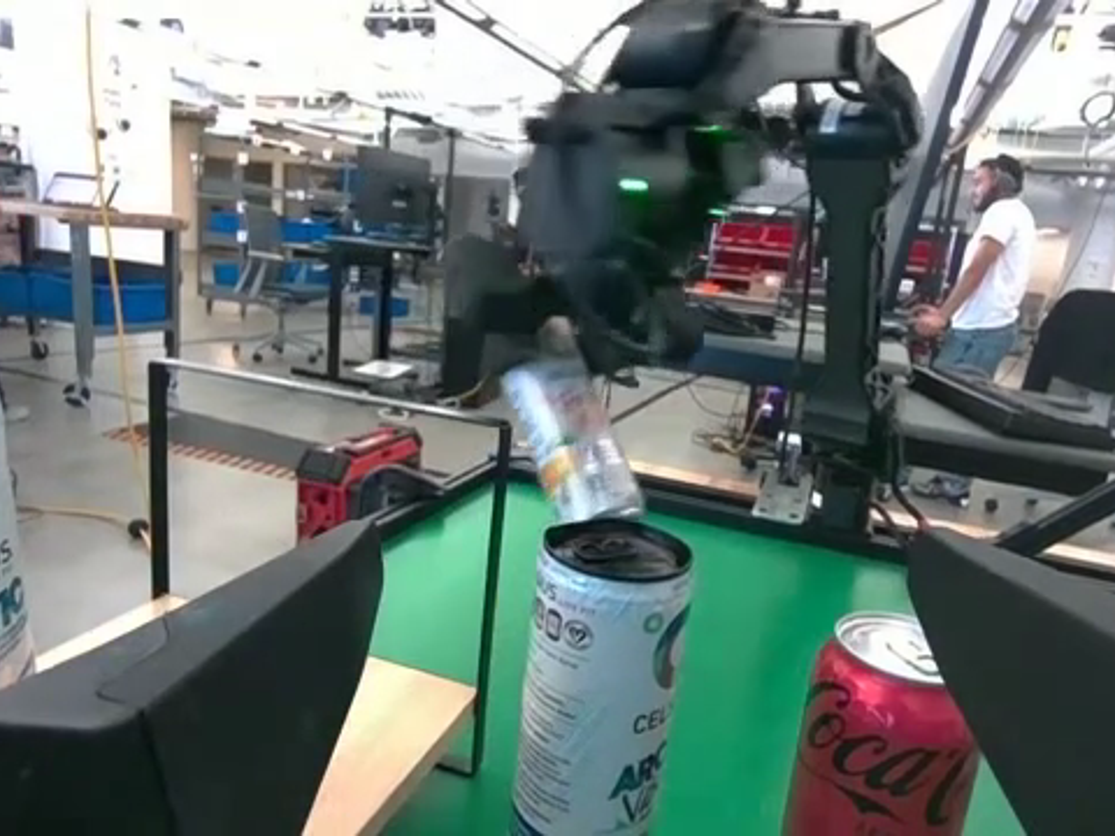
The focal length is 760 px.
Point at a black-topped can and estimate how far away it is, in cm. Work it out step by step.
Position in the image: (612, 565)
Endpoints: (525, 672), (673, 689)
Span in pixels = √((673 - 525)² + (689 - 672)²) = 149 px
True span ≈ 5.3 cm
Distance from the camera = focal length · true span / span in pixels = 760 · 5.3 / 149 = 27.0 cm
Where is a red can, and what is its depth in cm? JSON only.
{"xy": [886, 751], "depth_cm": 26.3}
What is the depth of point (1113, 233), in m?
4.262
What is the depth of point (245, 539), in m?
2.653
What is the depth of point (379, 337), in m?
4.890
